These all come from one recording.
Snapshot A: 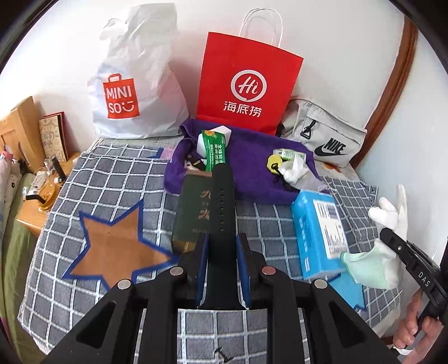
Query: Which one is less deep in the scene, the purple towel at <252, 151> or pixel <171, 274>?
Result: Pixel <171, 274>.
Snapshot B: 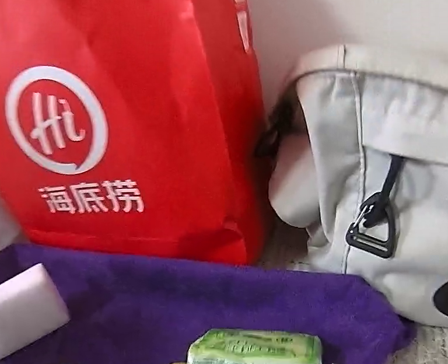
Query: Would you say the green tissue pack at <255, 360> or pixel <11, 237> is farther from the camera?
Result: Pixel <11, 237>.
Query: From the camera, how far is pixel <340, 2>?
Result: 0.258 meters.
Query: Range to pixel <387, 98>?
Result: 0.184 meters.
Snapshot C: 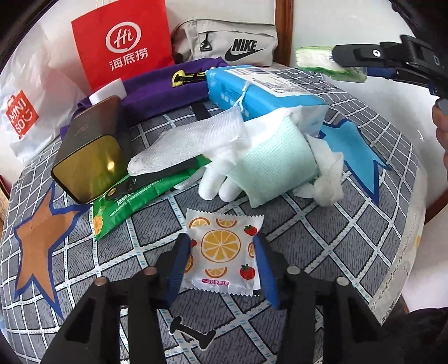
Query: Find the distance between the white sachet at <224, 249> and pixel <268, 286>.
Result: 0.049 meters.
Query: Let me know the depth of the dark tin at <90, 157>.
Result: 0.116 meters.
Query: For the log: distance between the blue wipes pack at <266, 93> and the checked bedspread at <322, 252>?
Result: 0.157 meters.
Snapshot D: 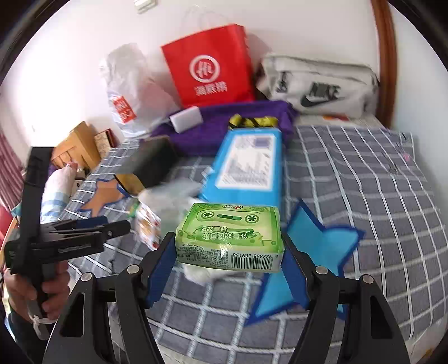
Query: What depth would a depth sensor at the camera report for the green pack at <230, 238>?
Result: 0.103 meters.
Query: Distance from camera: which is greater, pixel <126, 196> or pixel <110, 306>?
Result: Pixel <126, 196>.
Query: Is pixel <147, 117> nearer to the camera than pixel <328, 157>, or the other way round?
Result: Pixel <328, 157>.
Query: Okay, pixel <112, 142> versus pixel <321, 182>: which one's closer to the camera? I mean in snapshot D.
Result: Pixel <321, 182>.
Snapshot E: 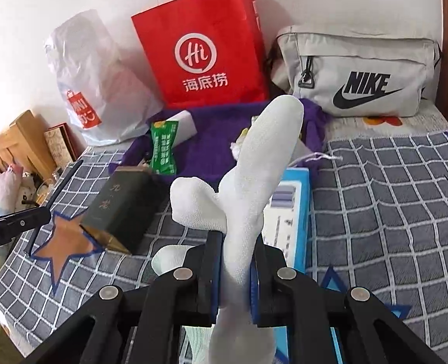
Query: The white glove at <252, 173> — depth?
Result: 0.109 meters.
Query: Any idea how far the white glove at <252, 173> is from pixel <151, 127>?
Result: 0.377 meters.
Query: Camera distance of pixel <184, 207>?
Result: 0.114 meters.
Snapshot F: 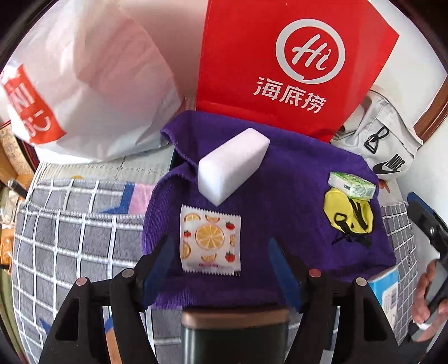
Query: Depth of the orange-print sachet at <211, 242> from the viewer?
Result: 0.160 meters.
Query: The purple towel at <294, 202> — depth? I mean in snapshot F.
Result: 0.205 meters.
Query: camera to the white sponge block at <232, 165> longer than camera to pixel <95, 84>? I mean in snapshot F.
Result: Yep.
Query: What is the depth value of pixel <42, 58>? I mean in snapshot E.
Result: 0.588 meters.
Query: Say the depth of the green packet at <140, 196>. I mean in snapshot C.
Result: 0.131 meters.
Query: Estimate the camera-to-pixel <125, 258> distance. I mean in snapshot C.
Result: 0.112 meters.
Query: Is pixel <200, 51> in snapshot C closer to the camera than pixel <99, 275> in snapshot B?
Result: Nope.
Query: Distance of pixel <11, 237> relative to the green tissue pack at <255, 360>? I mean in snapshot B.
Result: 0.292 meters.
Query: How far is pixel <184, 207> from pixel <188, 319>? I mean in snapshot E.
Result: 0.057 meters.
